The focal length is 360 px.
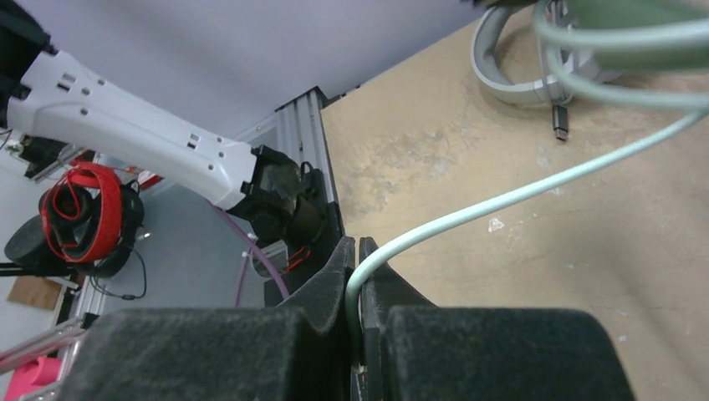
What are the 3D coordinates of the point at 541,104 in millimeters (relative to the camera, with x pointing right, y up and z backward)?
(221, 125, -442)

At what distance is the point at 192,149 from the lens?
351 mm

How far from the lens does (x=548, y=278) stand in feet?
1.156

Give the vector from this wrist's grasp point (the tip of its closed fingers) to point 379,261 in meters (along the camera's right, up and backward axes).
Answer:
(0.007, 0.000, 0.047)

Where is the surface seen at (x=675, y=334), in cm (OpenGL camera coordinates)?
(25.4, -10.3, -28.9)

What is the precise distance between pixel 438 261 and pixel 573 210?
148mm

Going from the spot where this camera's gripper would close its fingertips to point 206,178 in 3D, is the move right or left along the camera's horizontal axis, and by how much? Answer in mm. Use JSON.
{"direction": "left", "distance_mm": 153}

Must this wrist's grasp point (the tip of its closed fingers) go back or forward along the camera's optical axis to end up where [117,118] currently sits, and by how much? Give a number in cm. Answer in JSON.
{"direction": "forward", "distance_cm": 16.0}

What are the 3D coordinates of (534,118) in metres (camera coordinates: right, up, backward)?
(0.211, 0.108, -0.440)

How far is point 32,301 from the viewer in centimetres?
210.3

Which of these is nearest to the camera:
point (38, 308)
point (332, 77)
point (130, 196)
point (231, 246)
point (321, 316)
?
point (321, 316)

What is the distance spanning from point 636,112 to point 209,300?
0.602 metres

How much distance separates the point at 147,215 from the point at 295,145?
0.370 m

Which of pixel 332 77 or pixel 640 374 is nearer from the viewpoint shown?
pixel 640 374

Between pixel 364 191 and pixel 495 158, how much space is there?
0.585 ft

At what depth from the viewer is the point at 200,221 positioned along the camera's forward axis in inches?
25.60

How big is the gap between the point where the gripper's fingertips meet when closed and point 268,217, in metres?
0.269

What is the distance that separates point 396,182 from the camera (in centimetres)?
49.4

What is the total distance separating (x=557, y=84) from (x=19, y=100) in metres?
0.487

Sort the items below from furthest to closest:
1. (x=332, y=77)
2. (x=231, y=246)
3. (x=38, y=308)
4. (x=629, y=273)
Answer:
(x=38, y=308) > (x=332, y=77) > (x=231, y=246) > (x=629, y=273)

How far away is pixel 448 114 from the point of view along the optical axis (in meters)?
0.506

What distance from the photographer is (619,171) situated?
366mm

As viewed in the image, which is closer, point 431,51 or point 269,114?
point 431,51

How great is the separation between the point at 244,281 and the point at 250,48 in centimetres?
37.3

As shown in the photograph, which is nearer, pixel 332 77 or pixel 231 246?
pixel 231 246

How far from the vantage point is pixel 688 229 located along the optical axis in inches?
12.48

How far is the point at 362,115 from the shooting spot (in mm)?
591
